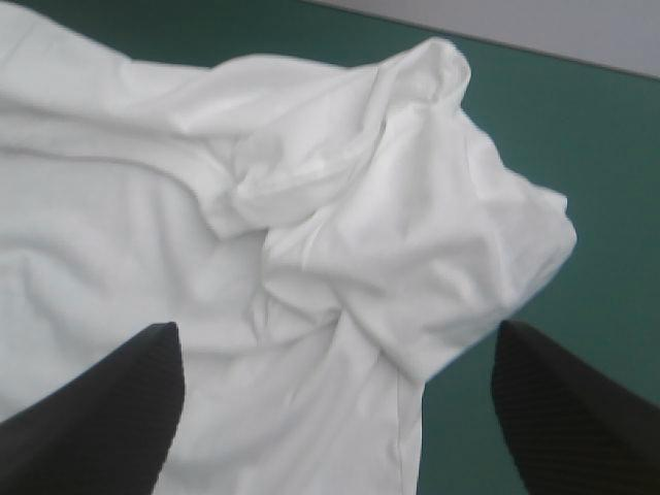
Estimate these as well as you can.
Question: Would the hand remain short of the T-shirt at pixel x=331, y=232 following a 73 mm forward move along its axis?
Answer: Yes

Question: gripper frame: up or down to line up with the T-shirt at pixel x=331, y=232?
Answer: Down

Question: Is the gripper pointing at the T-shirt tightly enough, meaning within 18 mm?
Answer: No

